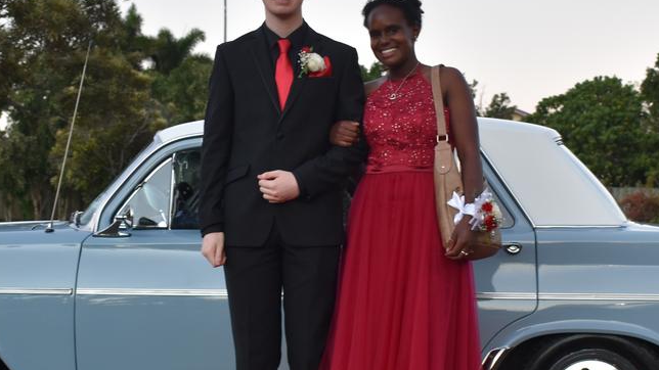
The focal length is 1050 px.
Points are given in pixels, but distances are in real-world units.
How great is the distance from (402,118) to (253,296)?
927 mm

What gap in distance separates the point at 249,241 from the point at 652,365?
2031 millimetres

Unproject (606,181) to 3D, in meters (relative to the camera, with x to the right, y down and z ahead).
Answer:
(15.73, -0.20, 59.83)

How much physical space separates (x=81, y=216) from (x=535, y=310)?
7.76 feet

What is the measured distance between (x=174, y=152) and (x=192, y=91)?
37.8 m

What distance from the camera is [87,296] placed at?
5.16 m

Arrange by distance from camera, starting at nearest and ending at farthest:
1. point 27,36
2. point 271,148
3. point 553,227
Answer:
point 271,148
point 553,227
point 27,36

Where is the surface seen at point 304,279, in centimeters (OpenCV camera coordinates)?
(-10, 37, 416)

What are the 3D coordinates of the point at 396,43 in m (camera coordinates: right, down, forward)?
(0.27, -0.57, 4.23)

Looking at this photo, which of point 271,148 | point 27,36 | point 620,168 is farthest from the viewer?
point 620,168

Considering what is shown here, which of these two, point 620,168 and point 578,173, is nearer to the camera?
point 578,173

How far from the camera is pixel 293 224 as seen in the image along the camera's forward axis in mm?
4121

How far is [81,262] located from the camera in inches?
206

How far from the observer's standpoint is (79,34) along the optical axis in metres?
27.6

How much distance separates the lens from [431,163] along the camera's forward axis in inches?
165

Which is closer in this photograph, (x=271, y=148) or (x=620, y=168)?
(x=271, y=148)

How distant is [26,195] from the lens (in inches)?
1406

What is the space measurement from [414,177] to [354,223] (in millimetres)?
308

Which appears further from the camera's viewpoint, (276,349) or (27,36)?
(27,36)

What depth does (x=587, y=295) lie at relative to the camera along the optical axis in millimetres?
4905

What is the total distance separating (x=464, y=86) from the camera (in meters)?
4.22

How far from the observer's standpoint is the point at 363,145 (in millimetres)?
4262

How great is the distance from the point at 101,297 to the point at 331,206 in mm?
1548
